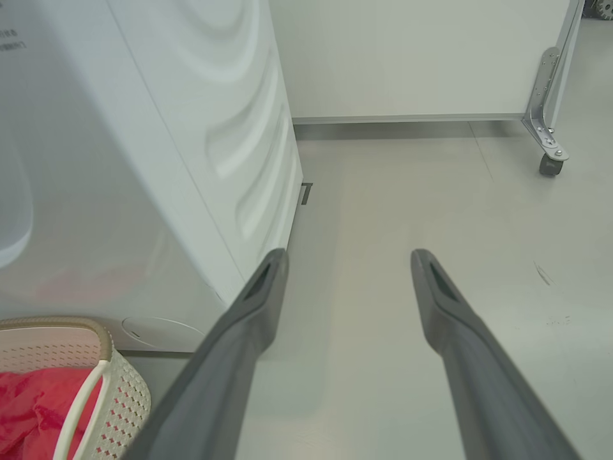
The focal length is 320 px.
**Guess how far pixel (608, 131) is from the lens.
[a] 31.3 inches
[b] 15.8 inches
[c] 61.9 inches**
a

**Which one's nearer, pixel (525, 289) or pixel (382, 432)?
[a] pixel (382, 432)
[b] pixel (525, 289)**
a

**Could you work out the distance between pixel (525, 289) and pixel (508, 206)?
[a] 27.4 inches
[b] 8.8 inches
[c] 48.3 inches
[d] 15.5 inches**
b

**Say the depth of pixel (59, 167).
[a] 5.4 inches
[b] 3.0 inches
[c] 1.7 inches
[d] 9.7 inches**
d

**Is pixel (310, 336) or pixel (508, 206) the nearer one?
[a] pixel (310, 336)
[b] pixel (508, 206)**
a

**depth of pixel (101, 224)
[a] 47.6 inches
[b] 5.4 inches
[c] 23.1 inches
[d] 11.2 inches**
d

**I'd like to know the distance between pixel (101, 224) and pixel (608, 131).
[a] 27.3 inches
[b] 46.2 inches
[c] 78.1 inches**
b

